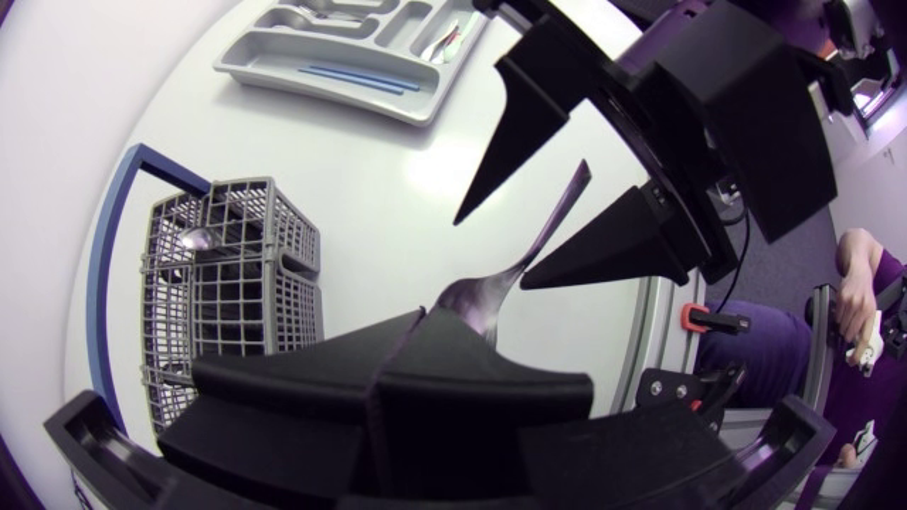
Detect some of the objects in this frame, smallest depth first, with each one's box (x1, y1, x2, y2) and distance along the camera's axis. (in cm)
metal spoon: [179, 227, 222, 251]; 18.5 cm
gray plastic cutlery basket: [142, 178, 323, 434]; 19.5 cm
blue chopsticks: [299, 65, 419, 95]; 38.4 cm
gray cutlery tray: [214, 0, 488, 126]; 38.7 cm

